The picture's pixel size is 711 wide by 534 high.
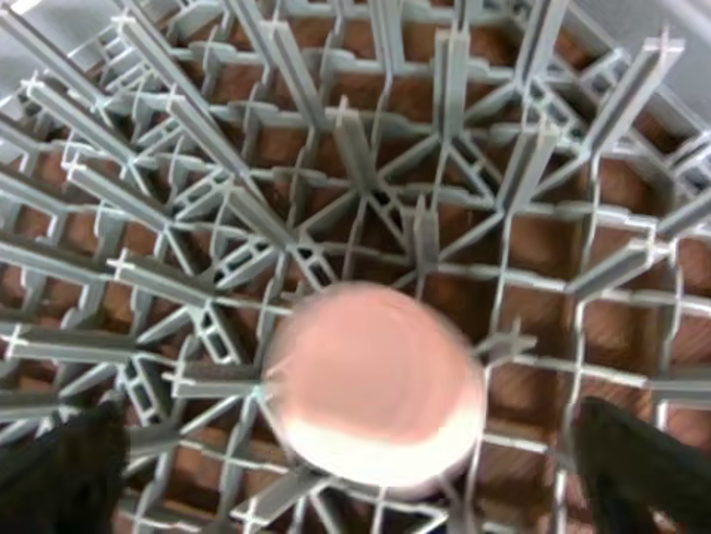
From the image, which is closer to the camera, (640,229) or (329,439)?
(329,439)

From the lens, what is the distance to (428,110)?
0.263 m

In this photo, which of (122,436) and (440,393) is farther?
(440,393)

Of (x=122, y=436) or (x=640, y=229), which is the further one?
(x=640, y=229)

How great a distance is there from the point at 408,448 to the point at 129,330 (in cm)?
19.5

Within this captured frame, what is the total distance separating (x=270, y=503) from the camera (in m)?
0.173

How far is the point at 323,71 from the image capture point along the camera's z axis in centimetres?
26.9

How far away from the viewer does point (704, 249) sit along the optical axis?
0.233 metres

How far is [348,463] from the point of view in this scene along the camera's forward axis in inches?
5.65

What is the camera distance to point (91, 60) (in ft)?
1.003

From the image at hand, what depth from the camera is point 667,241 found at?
0.225m

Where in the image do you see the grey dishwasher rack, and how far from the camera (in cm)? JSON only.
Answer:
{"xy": [359, 149], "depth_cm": 21.4}

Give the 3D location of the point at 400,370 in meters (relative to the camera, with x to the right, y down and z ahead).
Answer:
(0.013, 0.031, 0.146)

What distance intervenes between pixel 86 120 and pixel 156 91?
6.2 centimetres

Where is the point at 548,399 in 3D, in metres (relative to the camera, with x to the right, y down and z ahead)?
(0.090, 0.062, 0.228)

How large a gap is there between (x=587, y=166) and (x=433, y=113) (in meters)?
0.083

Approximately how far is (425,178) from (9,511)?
227 millimetres

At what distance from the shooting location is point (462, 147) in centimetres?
25.2
